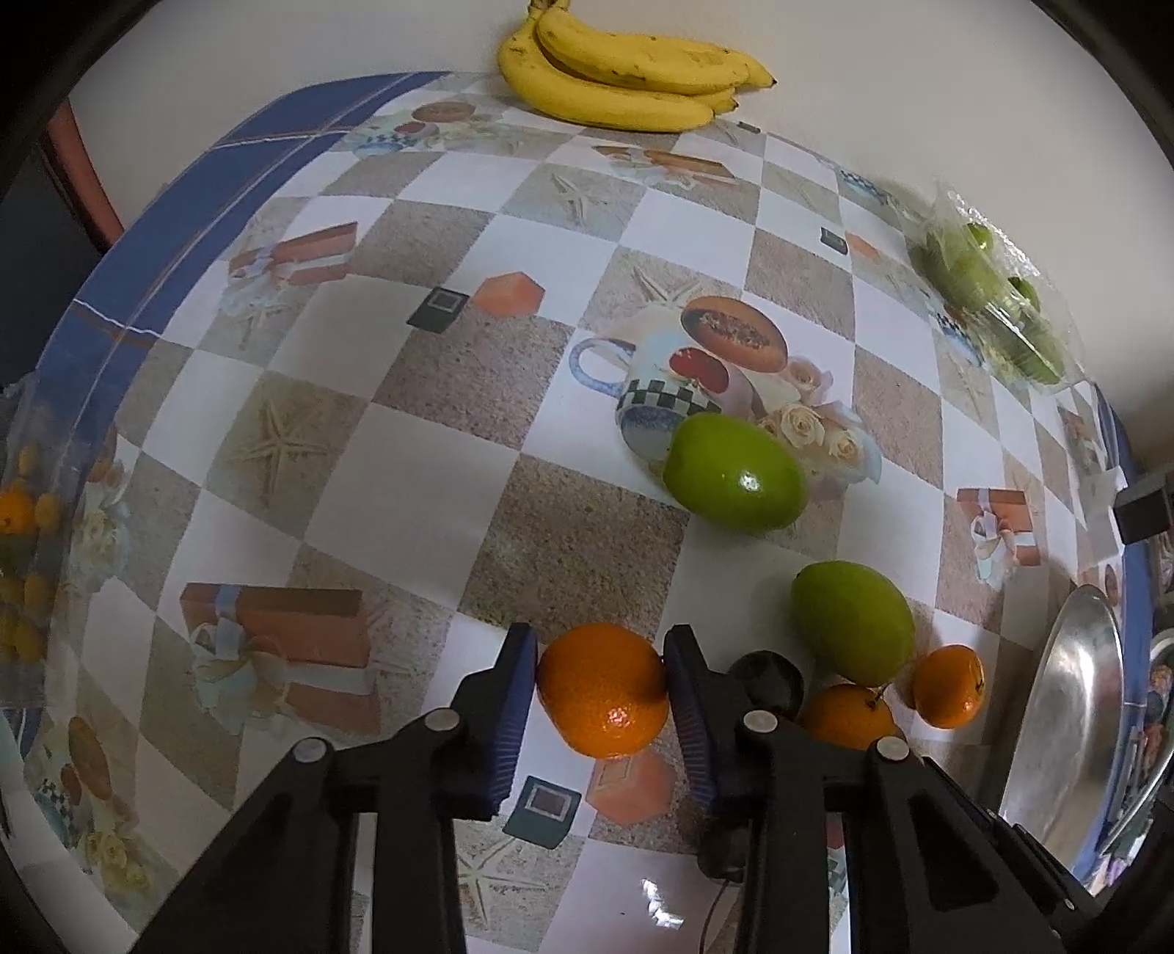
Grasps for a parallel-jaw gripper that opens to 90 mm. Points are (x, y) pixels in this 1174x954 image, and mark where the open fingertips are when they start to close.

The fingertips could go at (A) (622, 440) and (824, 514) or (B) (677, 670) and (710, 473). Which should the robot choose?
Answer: A

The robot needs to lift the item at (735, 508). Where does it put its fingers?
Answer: [[695, 382], [750, 605]]

